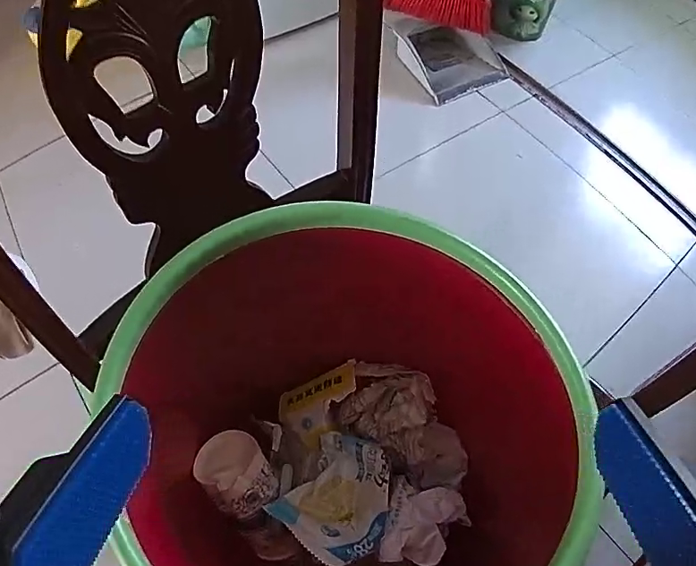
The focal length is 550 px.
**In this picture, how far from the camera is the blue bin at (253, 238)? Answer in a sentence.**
I can't find the blue bin in this picture.

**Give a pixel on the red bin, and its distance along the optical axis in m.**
(347, 454), 0.364 m

